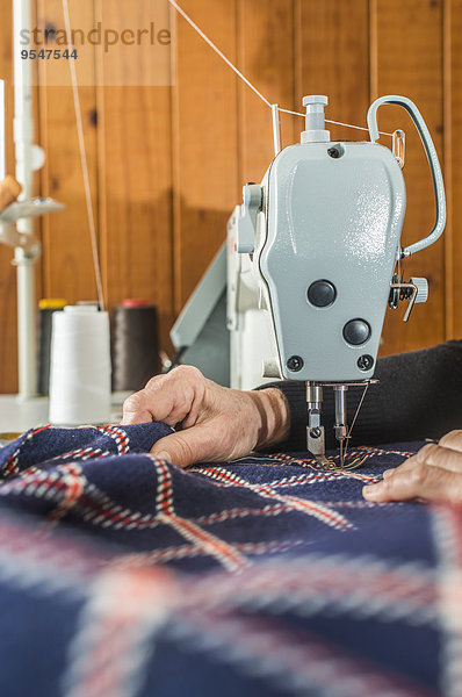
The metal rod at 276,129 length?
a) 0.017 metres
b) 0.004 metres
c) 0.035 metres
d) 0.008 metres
c)
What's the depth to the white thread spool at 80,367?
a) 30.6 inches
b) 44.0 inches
b)
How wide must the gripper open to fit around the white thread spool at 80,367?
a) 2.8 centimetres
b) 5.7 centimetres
b)
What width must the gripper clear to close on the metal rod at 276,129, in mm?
5 millimetres
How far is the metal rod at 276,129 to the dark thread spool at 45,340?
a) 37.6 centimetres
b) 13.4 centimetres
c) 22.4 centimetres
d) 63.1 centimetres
d)
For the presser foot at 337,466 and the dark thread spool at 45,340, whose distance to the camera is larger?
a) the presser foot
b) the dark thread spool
b)
